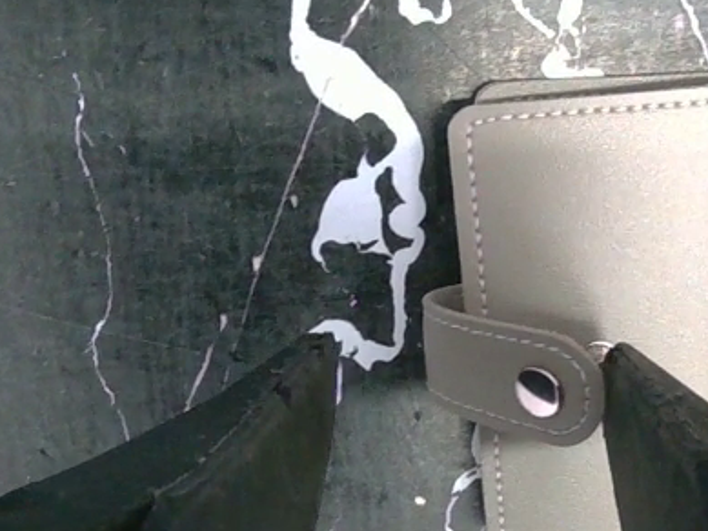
What depth would a depth sensor at the camera report for the card holder at [667, 259] (centimetres)? Roughly is fine.

15 centimeters

the depth at the spot at pixel [272, 395] (centimetres)? Roughly is fine.

11 centimeters

Range to the spot at pixel [91, 159] (centimetres)? Roughly is fine.

16 centimeters

Would you say the spot at pixel [22, 517] lies more than 4 centimeters from where the camera is? (Y/N)

Y

Which is more close to camera, the spot at pixel [424, 206] or the spot at pixel [525, 330]?

The spot at pixel [525, 330]

depth from camera for the spot at pixel [162, 190]
Give it in centimetres. Roughly is fine.

16 centimeters

Find the distance between the spot at pixel [59, 451] and the camera. Give it in centimetres. Roughly is fine.

18 centimeters

